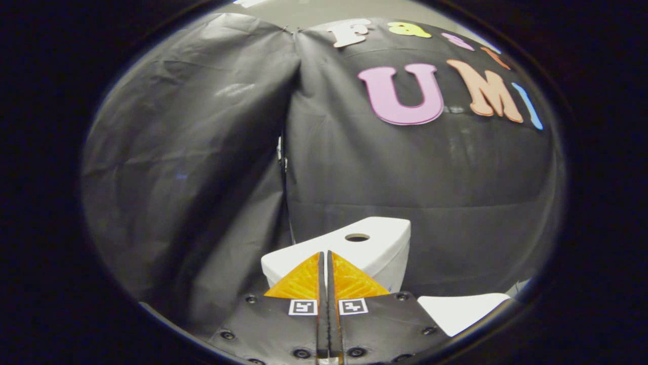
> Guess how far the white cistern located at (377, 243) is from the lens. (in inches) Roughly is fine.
9 inches from the camera.
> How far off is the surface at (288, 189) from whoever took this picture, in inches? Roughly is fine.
Somewhere near 27 inches.
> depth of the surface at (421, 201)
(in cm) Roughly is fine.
Approximately 48 centimetres.
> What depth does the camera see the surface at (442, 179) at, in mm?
Somewhere near 441 millimetres.
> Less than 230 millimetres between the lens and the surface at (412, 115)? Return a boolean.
false
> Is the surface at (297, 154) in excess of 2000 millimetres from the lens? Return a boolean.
false
